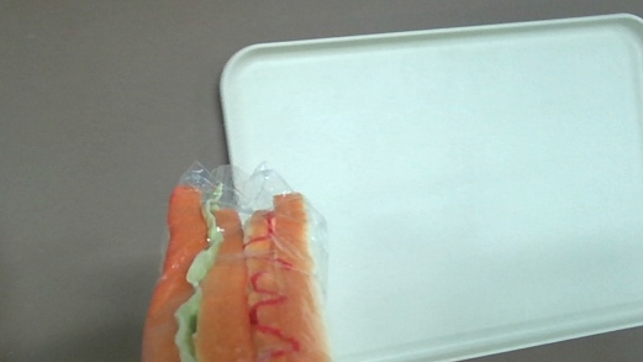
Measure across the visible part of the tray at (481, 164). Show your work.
True span ≈ 27.0 cm
Edges: (438, 30), (466, 357)
Span in pixels = √((466 - 438)² + (357 - 30)²) = 328 px
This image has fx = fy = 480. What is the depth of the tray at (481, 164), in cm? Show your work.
Distance = focal length · true span / span in pixels = 480 · 27.0 / 328 = 39.5 cm
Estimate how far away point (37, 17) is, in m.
0.35
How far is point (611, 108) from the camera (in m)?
0.41
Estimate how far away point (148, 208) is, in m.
0.36
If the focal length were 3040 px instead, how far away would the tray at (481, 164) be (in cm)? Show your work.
Distance = focal length · true span / span in pixels = 3040 · 27.0 / 328 = 250.2 cm
